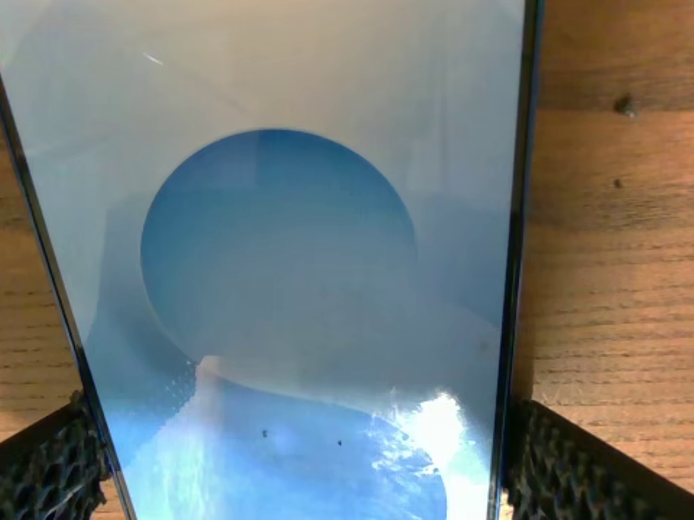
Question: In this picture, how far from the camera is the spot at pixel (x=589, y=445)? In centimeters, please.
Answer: About 7.7cm.

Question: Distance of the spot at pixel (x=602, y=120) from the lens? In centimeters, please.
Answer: About 7.7cm.

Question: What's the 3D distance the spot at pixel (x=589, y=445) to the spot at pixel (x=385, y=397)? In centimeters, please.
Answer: About 3.4cm.

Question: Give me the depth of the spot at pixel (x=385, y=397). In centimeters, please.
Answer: About 9.2cm.

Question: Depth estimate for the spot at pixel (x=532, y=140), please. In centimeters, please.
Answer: About 7.8cm.

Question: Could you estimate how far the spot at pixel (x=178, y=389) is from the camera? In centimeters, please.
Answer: About 8.9cm.

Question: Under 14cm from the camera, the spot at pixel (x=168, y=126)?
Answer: Yep.

